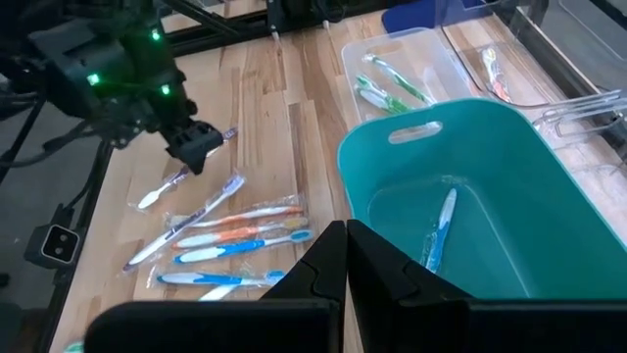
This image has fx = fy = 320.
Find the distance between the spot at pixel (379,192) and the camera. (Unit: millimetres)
roughly 406 mm
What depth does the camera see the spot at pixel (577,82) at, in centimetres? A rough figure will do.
roughly 45 cm
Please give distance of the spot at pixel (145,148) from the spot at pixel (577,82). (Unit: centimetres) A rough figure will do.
roughly 66 cm
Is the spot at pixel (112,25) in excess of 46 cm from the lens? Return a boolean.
false
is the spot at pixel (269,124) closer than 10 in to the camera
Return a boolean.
false
